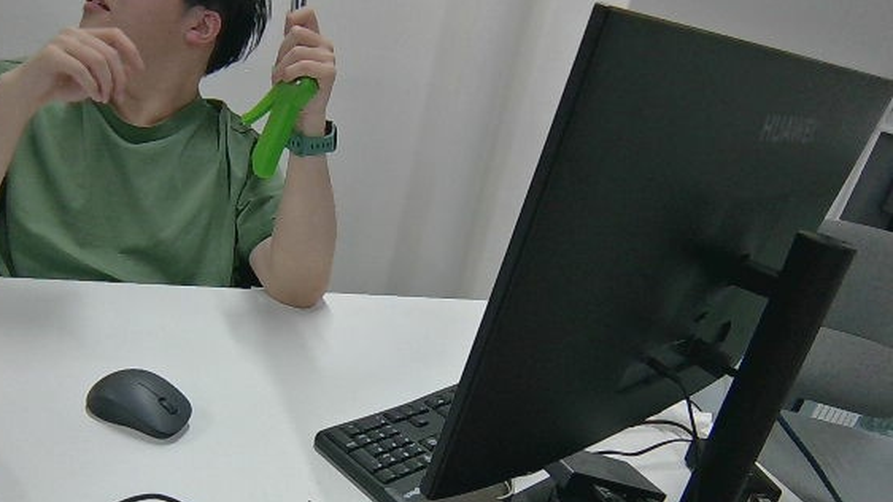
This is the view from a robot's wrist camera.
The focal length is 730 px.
The green shirt at (107, 199), as compared with the black monitor, is found further to the left in the image.
the black monitor is the destination; in depth from the camera, the green shirt at (107, 199) goes closer
To reach the mouse, the black monitor would have to move horizontally in the image, toward the left.
the depth move for the black monitor to reach the mouse, relative to the camera, is farther
